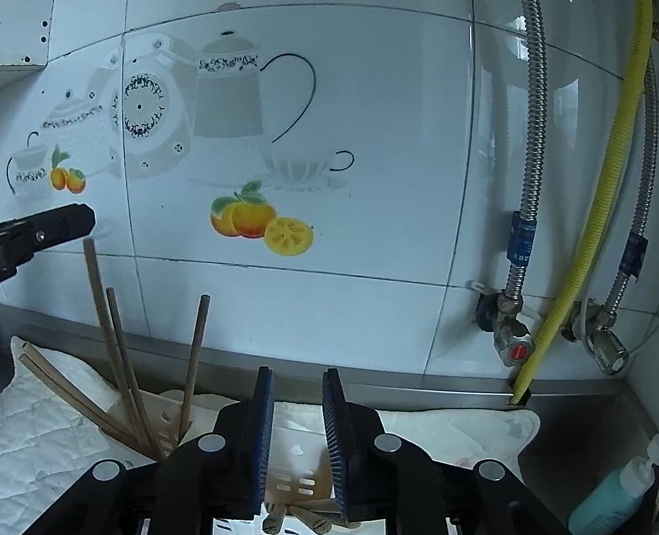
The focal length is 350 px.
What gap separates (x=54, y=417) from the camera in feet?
1.112

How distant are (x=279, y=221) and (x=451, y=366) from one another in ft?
0.785

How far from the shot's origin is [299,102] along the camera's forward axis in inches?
10.60

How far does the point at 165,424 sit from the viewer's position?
262 mm

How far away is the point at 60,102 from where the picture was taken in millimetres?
270

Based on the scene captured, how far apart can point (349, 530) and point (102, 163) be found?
467 mm

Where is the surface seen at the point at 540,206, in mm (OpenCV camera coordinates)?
(200, -60, 279)

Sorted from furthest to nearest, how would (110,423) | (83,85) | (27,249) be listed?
1. (83,85)
2. (110,423)
3. (27,249)

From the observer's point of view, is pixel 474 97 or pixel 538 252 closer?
pixel 474 97

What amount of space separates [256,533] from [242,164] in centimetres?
32.4

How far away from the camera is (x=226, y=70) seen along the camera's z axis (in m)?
0.260

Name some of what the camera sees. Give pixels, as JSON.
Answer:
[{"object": "white quilted mat", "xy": [14, 449]}, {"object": "teal bottle", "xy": [609, 494]}]

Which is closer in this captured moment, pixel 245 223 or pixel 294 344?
pixel 245 223

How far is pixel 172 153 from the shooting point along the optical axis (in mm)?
293

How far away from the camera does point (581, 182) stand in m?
0.264

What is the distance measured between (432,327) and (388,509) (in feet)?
0.948

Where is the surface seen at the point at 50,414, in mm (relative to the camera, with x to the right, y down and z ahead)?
(-395, 207, 339)

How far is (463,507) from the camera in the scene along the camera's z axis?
0.066m
